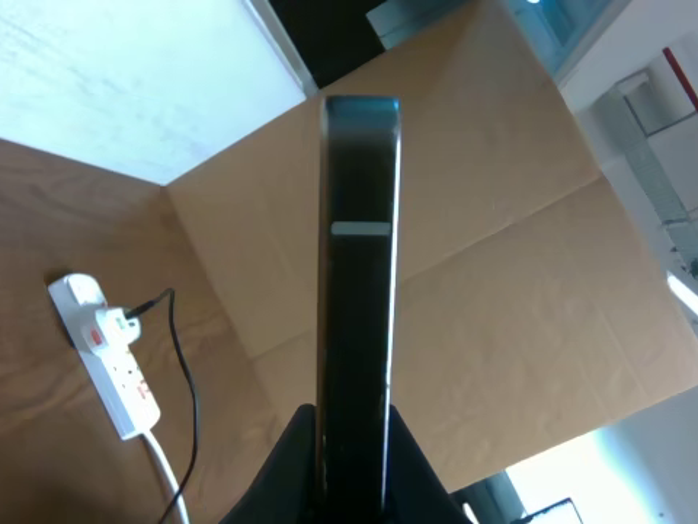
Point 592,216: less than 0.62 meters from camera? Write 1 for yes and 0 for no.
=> 0
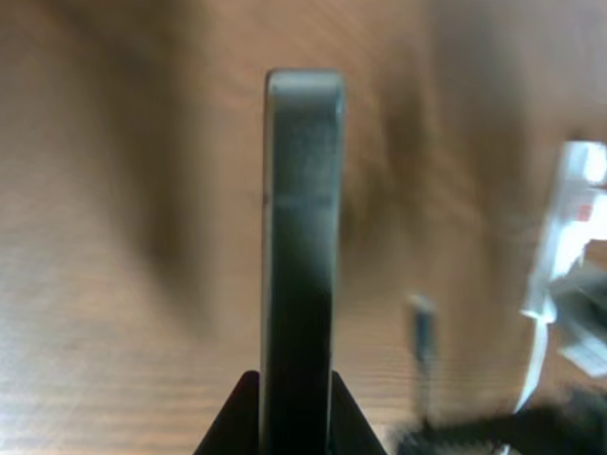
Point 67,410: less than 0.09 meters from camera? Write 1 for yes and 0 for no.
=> 0
